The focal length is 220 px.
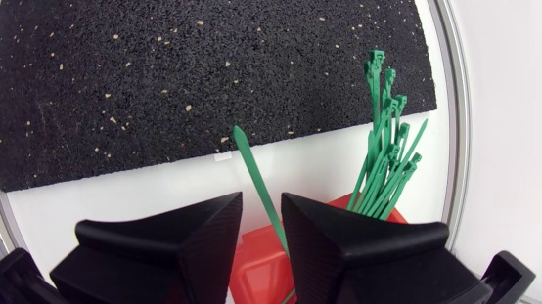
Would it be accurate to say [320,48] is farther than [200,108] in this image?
Yes

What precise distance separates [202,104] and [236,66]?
0.134 feet

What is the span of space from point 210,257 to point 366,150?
22.1 centimetres

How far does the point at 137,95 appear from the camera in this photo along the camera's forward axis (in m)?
0.146

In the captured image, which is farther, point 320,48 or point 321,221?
point 320,48

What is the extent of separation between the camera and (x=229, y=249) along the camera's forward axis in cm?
8.3

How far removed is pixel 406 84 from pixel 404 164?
0.157m

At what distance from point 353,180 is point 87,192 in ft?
0.894

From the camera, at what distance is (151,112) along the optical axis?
15.2 cm

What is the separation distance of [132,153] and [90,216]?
0.084 m

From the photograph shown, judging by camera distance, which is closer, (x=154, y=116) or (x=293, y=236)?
(x=293, y=236)

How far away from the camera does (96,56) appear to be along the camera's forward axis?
0.418ft

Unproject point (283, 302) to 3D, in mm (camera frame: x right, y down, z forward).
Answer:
(16, 179, 219)

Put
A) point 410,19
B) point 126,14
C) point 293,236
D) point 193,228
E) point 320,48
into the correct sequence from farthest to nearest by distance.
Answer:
1. point 410,19
2. point 320,48
3. point 126,14
4. point 293,236
5. point 193,228

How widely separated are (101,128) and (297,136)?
0.554 feet

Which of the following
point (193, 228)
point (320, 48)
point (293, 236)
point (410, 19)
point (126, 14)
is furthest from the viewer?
point (410, 19)

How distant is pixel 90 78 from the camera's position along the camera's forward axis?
12.9 centimetres

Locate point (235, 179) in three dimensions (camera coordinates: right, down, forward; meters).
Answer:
(-0.031, 0.024, 0.194)

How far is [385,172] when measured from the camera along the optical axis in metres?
0.141

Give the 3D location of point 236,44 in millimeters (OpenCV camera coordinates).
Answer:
(-28, -88, 165)

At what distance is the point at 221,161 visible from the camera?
0.187 m

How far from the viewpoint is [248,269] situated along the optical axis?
5.40 inches

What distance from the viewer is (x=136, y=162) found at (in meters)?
0.154
